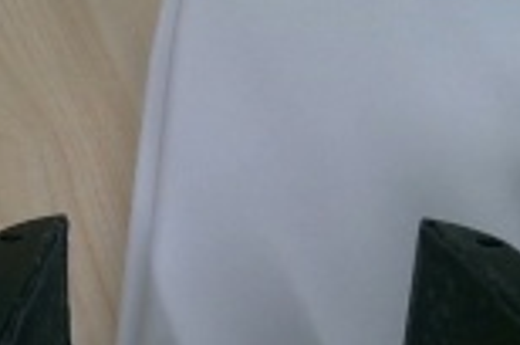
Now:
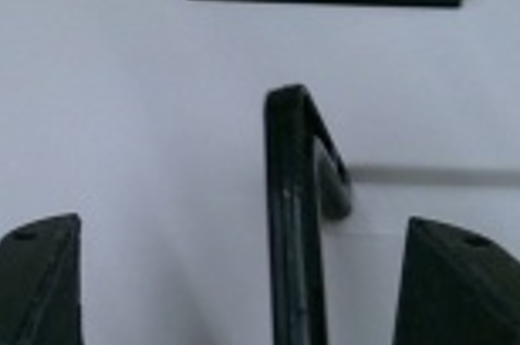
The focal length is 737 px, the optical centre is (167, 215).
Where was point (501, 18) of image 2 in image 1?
out of view
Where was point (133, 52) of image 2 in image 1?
[360, 34]
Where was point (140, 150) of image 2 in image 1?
[375, 136]
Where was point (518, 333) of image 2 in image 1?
on the gripper
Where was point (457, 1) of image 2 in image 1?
out of view
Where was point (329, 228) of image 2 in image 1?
out of view
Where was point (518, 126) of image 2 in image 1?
out of view
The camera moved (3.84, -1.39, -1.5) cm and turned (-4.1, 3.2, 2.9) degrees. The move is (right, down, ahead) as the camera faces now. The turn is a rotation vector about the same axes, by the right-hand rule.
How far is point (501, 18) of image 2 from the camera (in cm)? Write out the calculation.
Same point in image 1: out of view, so can't triangulate
Estimated depth ≈ 17.9 cm
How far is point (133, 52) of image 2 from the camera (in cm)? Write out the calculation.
Same point in image 1: (360, 34)
Lens distortion: small
With the camera's turn undone = (360, 34) rotated by (4.1, -3.2, -2.9) degrees = (309, -29)
Parallax in x = 309 - 133 = 176 px
Pixels from centre = 309 - 167 = 142 px
Depth = (focal length * move right - pixels from centre * move ahead) / parallax = (737 * 3.84 - 142 * (-1.5)) / 176 = (2830.08 - (-213)) / 176 = 3043.08 / 176 = 17.3 cm
